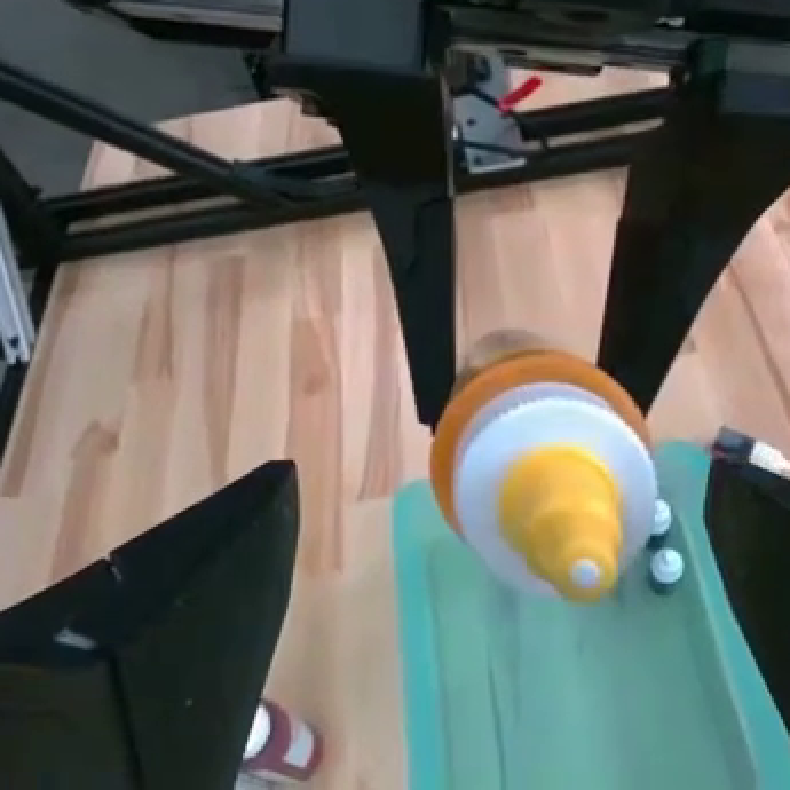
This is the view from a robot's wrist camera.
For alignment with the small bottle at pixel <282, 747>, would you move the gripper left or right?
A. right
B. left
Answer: B.
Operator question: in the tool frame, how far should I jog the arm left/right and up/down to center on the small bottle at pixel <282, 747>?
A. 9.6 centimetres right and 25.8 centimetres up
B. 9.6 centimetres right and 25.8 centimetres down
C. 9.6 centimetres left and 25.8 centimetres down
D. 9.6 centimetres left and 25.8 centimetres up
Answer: C.
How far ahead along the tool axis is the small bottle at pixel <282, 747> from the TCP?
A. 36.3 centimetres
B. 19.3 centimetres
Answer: B.
